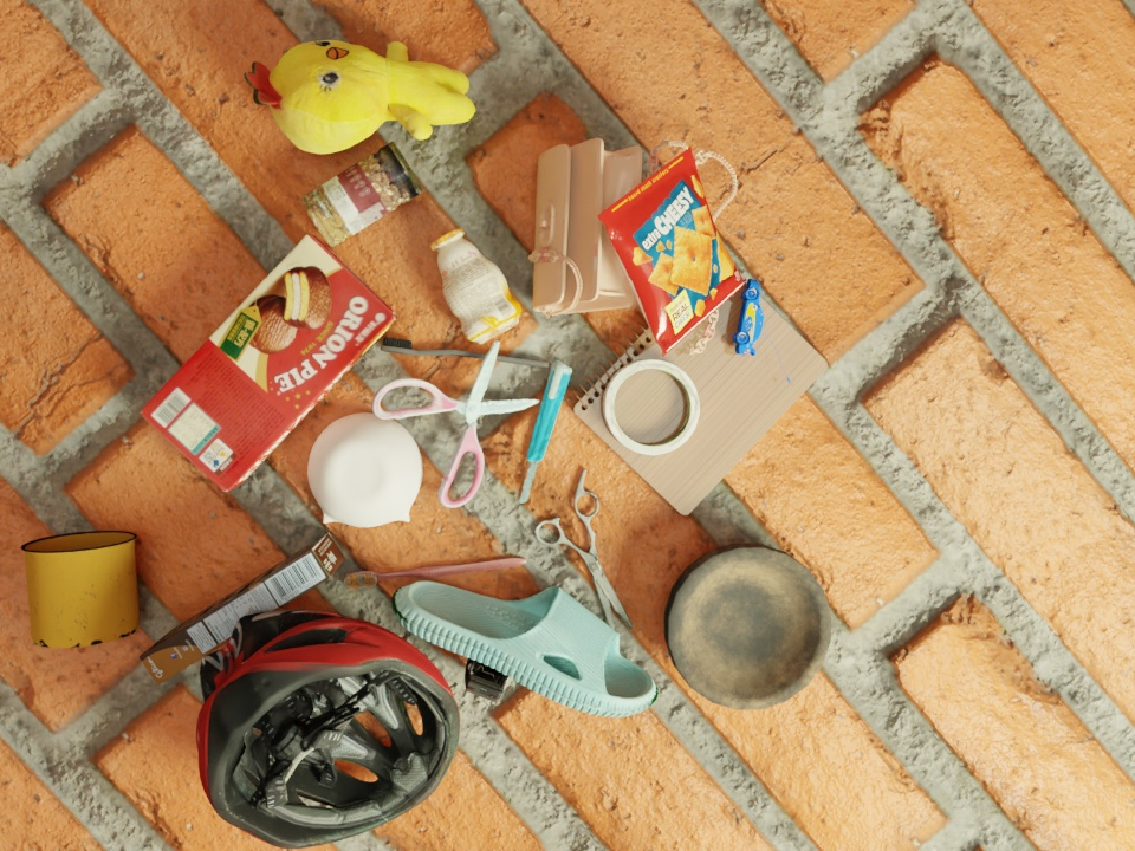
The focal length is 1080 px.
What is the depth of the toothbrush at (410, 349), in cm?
107.6
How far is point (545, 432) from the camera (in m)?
1.077
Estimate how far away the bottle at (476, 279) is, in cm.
104.8
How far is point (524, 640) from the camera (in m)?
1.012
